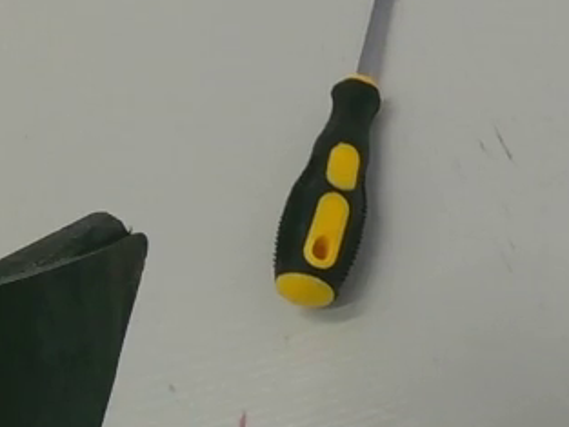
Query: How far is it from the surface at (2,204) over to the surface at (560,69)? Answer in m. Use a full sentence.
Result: The segment joining the surface at (2,204) and the surface at (560,69) has a length of 0.249 metres.
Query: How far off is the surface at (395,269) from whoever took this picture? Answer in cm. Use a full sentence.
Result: In this image, the depth of the surface at (395,269) is roughly 28.7 centimetres.
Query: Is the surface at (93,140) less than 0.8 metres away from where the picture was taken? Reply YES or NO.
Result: YES.
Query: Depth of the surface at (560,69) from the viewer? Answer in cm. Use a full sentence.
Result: The surface at (560,69) is at a depth of 31.3 centimetres.
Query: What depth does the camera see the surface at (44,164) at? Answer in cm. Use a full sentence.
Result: From the viewpoint of this photo, the surface at (44,164) is 36.9 centimetres away.
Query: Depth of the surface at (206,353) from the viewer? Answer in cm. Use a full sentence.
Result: In this image, the depth of the surface at (206,353) is roughly 29.2 centimetres.
